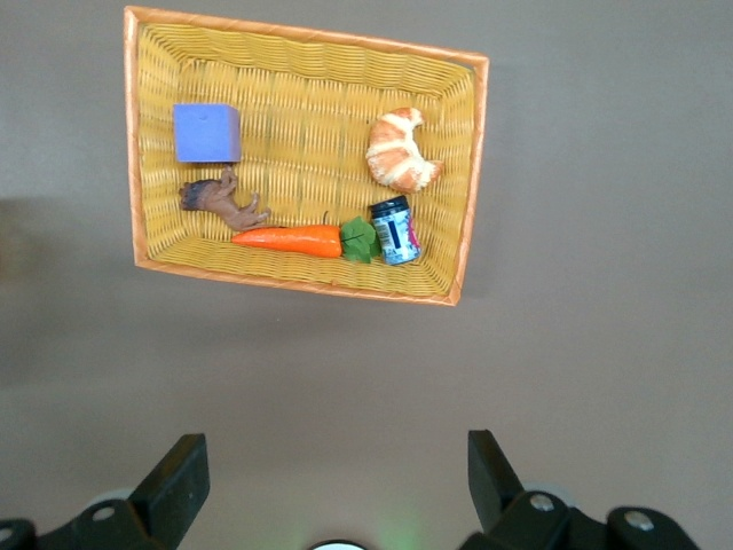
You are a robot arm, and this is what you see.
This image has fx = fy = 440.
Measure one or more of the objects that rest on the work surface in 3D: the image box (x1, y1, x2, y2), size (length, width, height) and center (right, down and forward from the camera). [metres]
yellow wicker basket: [124, 7, 489, 305]; [0.391, 0.288, 0.069]; [-0.069, -0.126, 0.526] m

